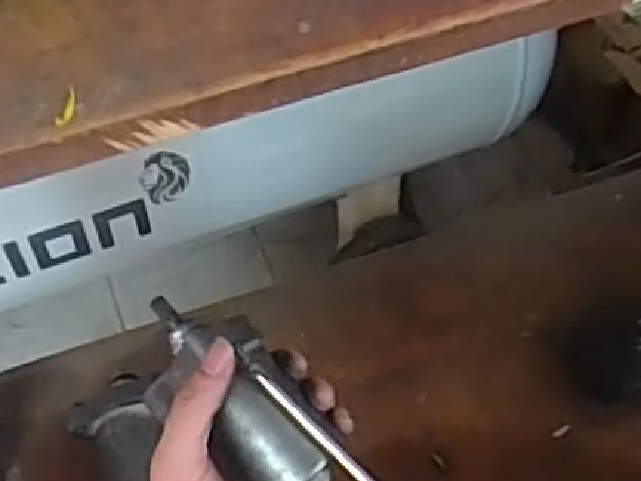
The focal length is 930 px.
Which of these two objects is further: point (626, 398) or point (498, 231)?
point (498, 231)

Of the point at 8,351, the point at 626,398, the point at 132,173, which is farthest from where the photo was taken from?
the point at 8,351

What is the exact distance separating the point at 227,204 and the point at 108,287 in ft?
1.042

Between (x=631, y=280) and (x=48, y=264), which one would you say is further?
(x=48, y=264)

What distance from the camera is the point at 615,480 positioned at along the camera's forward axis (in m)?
0.626

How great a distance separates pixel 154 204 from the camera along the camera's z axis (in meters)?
0.842

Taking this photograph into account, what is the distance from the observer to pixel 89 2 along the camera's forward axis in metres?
0.334

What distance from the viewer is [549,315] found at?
68.8 cm

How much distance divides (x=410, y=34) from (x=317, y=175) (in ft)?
1.947

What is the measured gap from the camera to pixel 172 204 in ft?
2.790

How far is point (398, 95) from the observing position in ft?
2.885

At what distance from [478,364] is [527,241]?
11.5 cm

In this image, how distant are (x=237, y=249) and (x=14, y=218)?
420 mm

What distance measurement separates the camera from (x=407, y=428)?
647 millimetres

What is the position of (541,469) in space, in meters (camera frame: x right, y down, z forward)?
(0.148, 0.155, 0.630)

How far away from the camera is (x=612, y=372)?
2.190ft

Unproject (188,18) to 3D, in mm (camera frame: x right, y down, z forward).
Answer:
(-47, -78, 331)

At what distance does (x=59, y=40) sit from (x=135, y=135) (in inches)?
1.73

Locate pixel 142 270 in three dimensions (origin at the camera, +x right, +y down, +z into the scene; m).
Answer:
(-0.215, 0.036, 1.127)

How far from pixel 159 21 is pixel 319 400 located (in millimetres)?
201

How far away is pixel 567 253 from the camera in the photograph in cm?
71.8

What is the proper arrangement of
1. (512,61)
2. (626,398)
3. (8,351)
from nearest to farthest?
(626,398), (512,61), (8,351)
